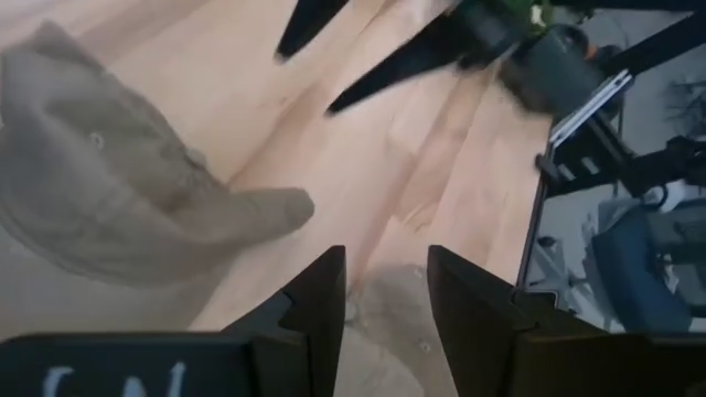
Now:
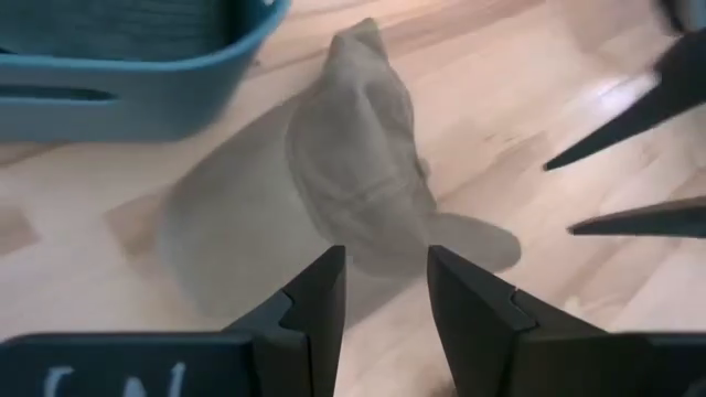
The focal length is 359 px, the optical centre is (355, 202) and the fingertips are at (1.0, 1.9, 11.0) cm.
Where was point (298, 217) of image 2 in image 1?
[36, 265]
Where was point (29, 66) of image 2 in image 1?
out of view
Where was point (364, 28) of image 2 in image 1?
[43, 37]
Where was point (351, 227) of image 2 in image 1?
[95, 252]
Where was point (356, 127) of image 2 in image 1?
[52, 152]
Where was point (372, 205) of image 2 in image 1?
[106, 224]
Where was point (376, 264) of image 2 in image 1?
[150, 275]
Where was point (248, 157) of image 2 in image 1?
out of view
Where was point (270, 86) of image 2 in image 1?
out of view
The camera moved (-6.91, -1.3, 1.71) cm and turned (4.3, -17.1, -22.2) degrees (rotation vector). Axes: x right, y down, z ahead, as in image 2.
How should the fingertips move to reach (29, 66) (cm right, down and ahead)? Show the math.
Same point in image 1: out of view, so can't triangulate
Depth by eye ≈ 10.3 cm
Right of the camera = (x − centre x) × depth / focal length = (29 − 355) × 10.3 / 359 = -9.4 cm
Down from the camera = (y − centre y) × depth / focal length = (66 − 202) × 10.3 / 359 = -3.9 cm
Offset = (right, down, depth) − fingertips = (-9.4, -3.9, 10.3) − (1.0, 1.9, 11.0) = (-10.4, -5.8, -0.7) cm
Between the fingers? no
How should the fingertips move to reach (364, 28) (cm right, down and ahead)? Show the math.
Same point in image 1: (43, 37)
Lens distortion: small
Without the rotation = (43, 37) rotated by (-4.3, 17.1, 22.2) degrees = (261, 23)
Parallax in x = 261 − 364 = -103 px
Pixels from centre = 261 − 355 = -94 px
Depth = (focal length × move right − pixels from centre × move ahead) / parallax = (359 × (-6.91) − (-94) × 1.71) / (-103) = (-2480.69 − (-160.74)) / (-103) = -2319.95 / (-103) = 22.5 cm
Right of the camera = (x − centre x) × depth / focal length = (364 − 355) × 22.5 / 359 = 0.6 cm
Down from the camera = (y − centre y) × depth / focal length = (28 − 202) × 22.5 / 359 = -10.9 cm
Offset = (right, down, depth) − fingertips = (0.6, -10.9, 22.5) − (1.0, 1.9, 11.0) = (-0.4, -12.8, 11.5) cm
Between the fingers? no
